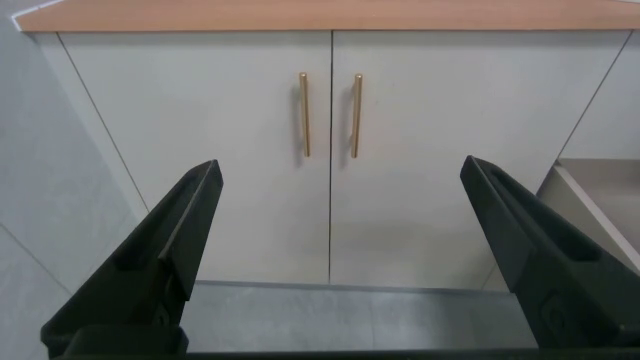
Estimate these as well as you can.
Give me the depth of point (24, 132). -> 18.4 inches.
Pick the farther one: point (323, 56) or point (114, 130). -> Point (114, 130).
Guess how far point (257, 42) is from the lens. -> 17.8 inches.
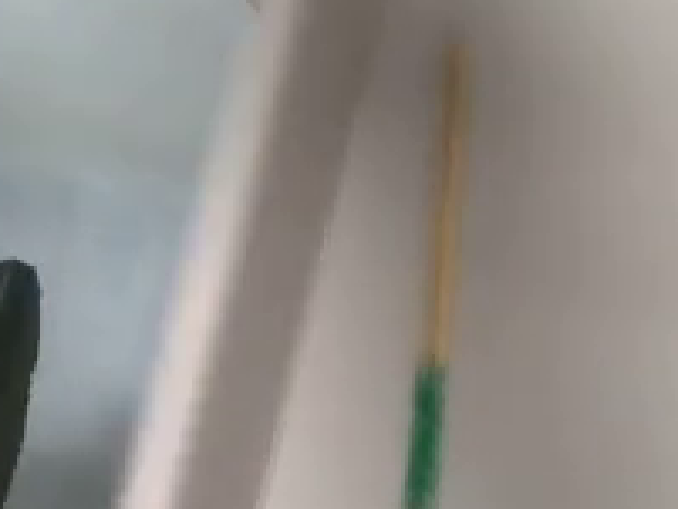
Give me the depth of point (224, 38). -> 19.9 inches.
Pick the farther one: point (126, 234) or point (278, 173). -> Point (126, 234).
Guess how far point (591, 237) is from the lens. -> 20.5 inches.
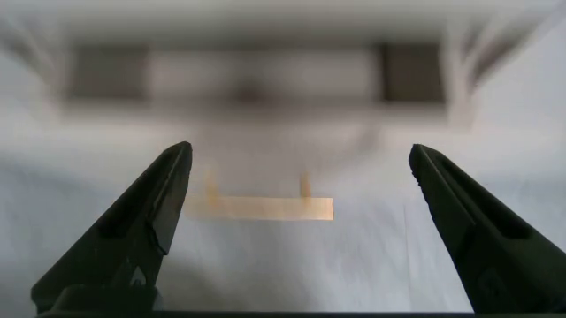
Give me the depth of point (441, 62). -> 8.6 inches.
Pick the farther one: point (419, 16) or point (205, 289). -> Point (205, 289).
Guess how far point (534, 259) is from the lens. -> 2.8 inches.
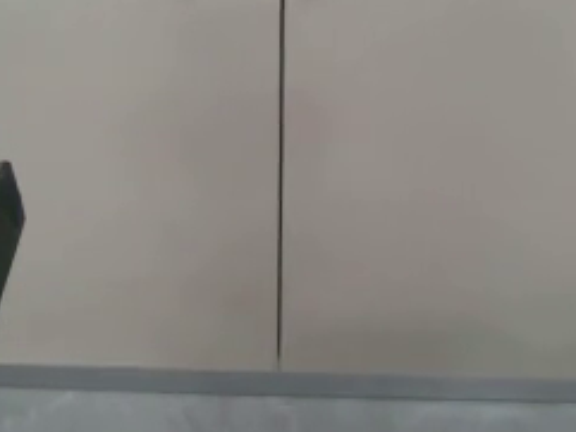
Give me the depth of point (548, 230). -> 25.3 inches.
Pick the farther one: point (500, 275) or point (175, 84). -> Point (500, 275).
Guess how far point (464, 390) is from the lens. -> 33.7 inches.
